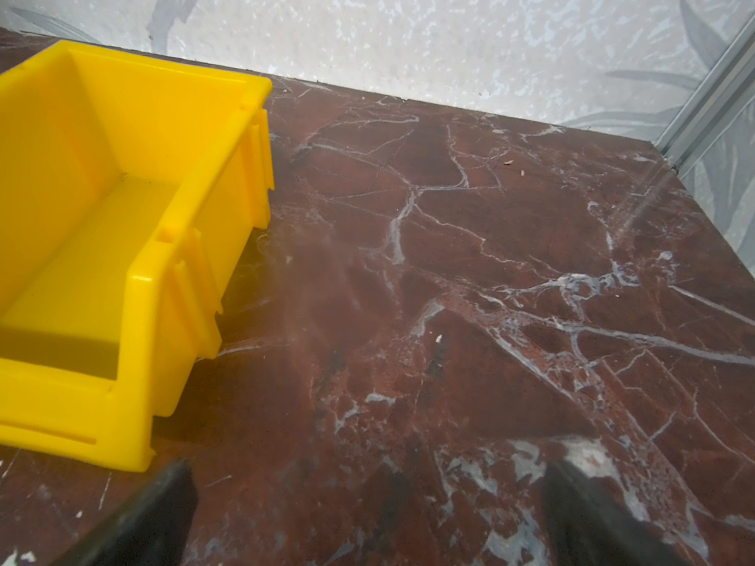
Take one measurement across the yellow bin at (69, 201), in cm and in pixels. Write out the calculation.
Actual size ≈ 19.2 cm
Edge pixels: (26, 448), (93, 47)
Apparent size = √((93 − 26)² + (448 − 47)²) = 407 px
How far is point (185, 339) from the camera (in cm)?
15.1
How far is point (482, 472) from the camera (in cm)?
16.0
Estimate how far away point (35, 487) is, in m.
0.137
